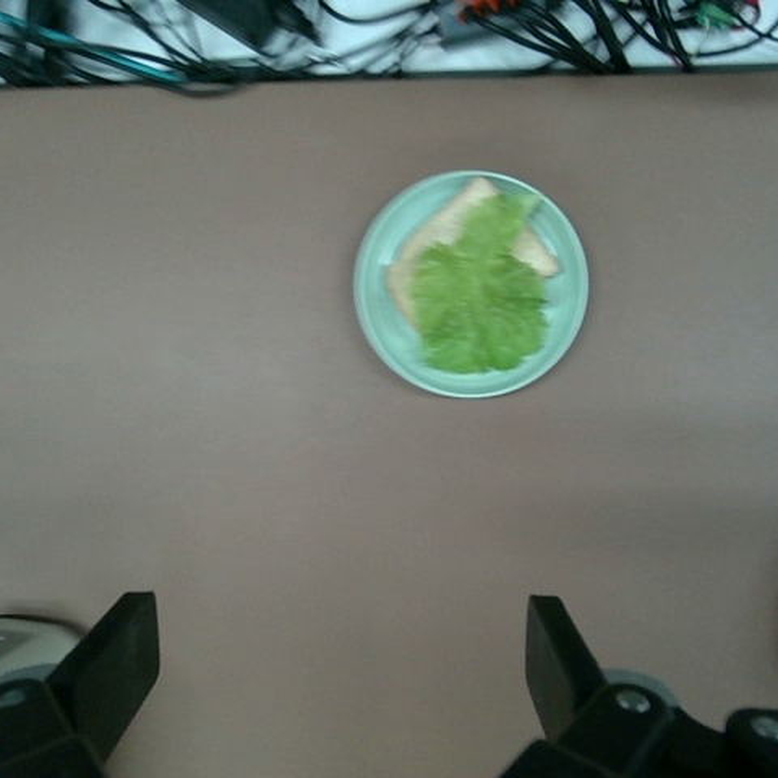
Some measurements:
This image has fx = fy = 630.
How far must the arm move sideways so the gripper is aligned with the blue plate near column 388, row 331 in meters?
right: 0.016 metres
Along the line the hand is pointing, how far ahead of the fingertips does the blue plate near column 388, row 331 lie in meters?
0.407 metres
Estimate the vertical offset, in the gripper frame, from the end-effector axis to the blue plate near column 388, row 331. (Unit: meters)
up: 0.085 metres
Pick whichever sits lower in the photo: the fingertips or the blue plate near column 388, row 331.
the fingertips
